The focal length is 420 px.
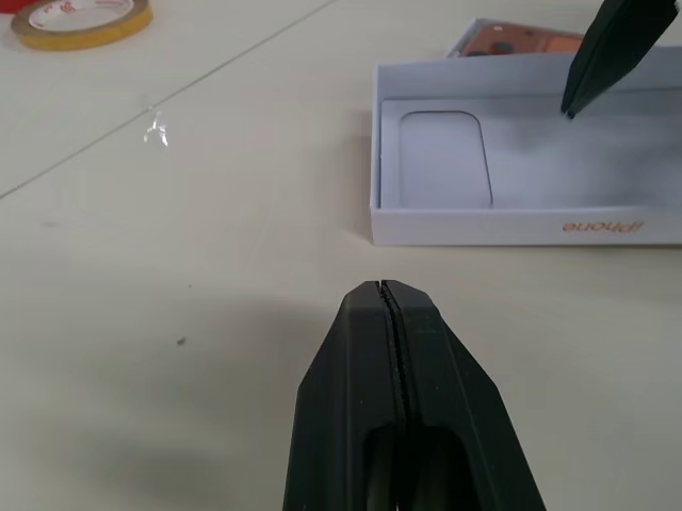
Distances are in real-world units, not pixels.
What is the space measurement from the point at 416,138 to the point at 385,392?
205mm

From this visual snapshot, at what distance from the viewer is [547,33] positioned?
31.8cm

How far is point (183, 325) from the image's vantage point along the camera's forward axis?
176 mm

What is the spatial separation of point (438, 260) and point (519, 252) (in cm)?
3.8

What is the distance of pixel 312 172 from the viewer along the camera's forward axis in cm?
23.5

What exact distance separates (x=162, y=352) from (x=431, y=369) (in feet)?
0.45

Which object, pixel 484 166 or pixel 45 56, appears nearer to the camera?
pixel 484 166

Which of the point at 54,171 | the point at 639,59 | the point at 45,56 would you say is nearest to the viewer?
the point at 639,59

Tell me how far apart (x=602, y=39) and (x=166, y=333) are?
8.44 inches

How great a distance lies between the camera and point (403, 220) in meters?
0.18

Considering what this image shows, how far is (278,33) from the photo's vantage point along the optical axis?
0.36 meters

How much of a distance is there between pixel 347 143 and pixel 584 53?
12.7cm

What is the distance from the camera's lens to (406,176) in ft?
0.73

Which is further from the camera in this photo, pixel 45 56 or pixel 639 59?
pixel 45 56

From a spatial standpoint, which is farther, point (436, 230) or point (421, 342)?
point (436, 230)

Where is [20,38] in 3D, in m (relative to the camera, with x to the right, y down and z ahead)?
(-0.290, -0.198, 0.376)

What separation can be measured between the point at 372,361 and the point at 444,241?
0.14 metres

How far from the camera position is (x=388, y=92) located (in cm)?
25.9

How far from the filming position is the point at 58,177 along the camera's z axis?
24.7 centimetres

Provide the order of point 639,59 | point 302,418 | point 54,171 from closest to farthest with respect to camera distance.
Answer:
point 302,418 → point 639,59 → point 54,171

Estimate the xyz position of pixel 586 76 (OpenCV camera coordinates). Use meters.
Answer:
(0.104, -0.077, 0.177)

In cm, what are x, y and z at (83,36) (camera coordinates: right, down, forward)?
(-22.5, -19.3, 36.2)

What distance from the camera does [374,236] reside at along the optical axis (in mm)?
194
